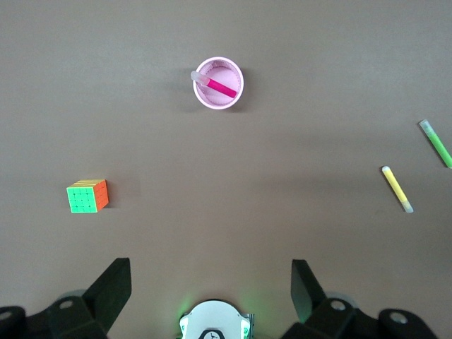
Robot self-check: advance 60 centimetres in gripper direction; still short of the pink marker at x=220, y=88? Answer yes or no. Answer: No.
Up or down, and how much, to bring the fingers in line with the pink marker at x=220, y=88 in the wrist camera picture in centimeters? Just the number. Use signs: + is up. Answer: 19.1
